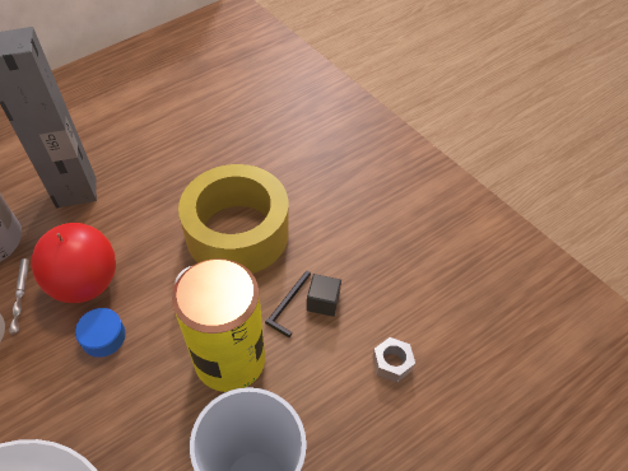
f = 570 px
| measured depth of the spot at pixel (x=71, y=266) | 495 mm |
| d(the spot at pixel (x=315, y=275), the spot at pixel (x=112, y=117)) | 364 mm |
| depth at the spot at pixel (x=112, y=117) | 712 mm |
| the spot at pixel (x=237, y=149) camera depth | 681 mm |
| the spot at pixel (x=21, y=171) compared to the spot at pixel (x=315, y=275), nearer | The spot at pixel (x=315, y=275) |
